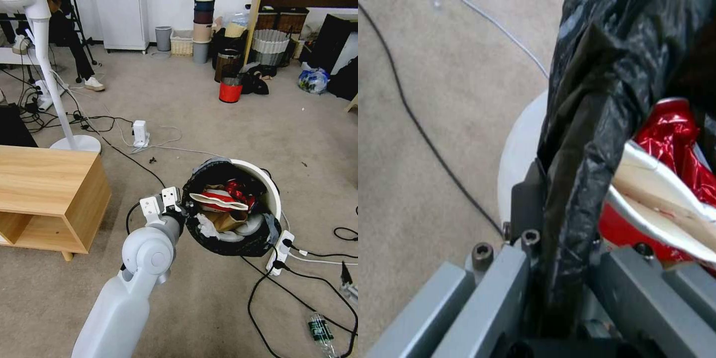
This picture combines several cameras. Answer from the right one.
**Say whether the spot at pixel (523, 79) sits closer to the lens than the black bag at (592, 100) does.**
no

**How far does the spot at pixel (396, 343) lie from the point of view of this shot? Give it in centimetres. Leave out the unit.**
5.8

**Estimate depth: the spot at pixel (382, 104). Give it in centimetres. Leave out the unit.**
50.6

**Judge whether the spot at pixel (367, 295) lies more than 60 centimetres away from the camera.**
no

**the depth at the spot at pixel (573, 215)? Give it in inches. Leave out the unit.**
3.0

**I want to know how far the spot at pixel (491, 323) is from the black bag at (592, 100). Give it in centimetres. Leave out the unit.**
5.8

